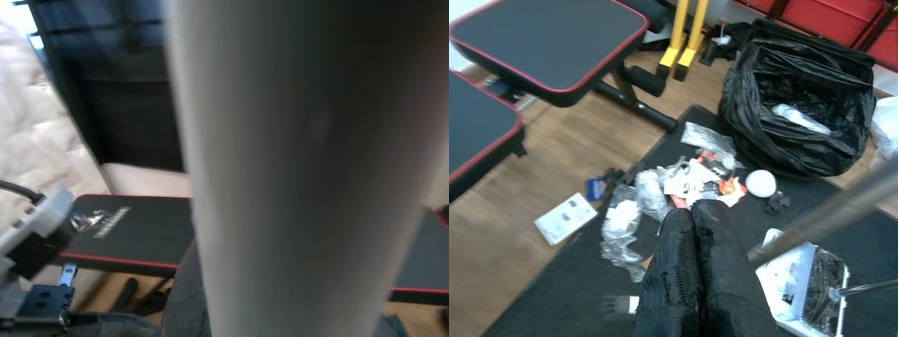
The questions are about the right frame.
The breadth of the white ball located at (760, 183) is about 10 cm.
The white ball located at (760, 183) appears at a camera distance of 94 cm.
